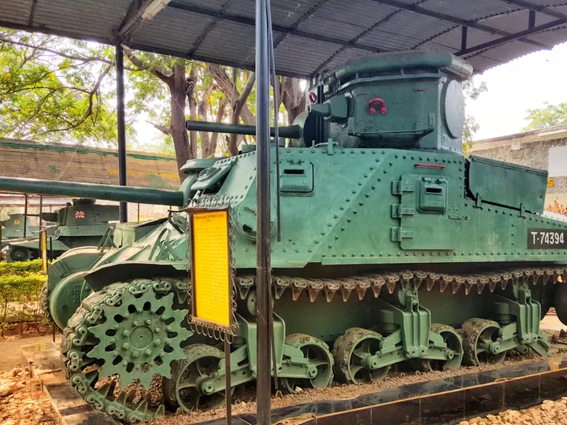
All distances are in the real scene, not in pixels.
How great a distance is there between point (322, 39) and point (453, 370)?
583 centimetres

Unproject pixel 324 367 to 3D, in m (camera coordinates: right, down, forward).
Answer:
(0.49, 1.82, 6.74)

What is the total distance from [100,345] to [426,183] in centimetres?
412

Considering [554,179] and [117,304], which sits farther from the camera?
[554,179]

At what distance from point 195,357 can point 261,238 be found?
2.15 meters

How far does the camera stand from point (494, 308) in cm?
827

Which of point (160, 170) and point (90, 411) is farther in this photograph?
point (160, 170)

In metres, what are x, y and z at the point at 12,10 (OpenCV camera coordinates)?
(-3.81, -2.85, 8.13)

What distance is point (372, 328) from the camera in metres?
7.44

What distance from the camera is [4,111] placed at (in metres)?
14.6

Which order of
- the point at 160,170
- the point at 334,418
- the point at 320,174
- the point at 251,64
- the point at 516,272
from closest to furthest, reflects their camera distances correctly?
1. the point at 334,418
2. the point at 320,174
3. the point at 516,272
4. the point at 251,64
5. the point at 160,170

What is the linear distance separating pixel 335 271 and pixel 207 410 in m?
2.19

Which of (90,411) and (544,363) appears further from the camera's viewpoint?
(544,363)

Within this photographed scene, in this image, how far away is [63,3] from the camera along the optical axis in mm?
8044

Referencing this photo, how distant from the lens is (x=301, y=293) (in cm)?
685

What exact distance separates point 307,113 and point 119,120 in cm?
320

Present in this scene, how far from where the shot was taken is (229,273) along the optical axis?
13.7ft

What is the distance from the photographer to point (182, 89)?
44.5 ft

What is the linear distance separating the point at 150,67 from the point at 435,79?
7.34 m

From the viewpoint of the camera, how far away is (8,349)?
9.86m

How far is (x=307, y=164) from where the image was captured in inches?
260

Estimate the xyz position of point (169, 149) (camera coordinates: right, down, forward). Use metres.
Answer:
(-10.38, -5.72, 52.41)

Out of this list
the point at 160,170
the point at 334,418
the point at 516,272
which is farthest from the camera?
the point at 160,170
